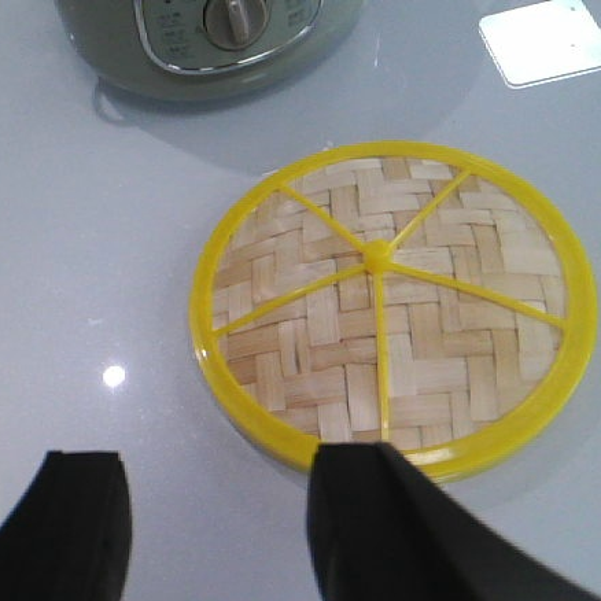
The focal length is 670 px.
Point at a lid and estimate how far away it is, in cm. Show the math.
Location: (394, 302)
Opposite edges: (190, 292), (595, 325)
Size in the image = √((595 - 190)² + (325 - 292)²) = 406 px
Actual size ≈ 21.7 cm
Distance = focal length × actual size / size in the image = 670 × 21.7 / 406 = 35.8 cm
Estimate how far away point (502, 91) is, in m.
0.469
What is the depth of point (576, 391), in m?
0.352
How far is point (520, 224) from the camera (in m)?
0.381
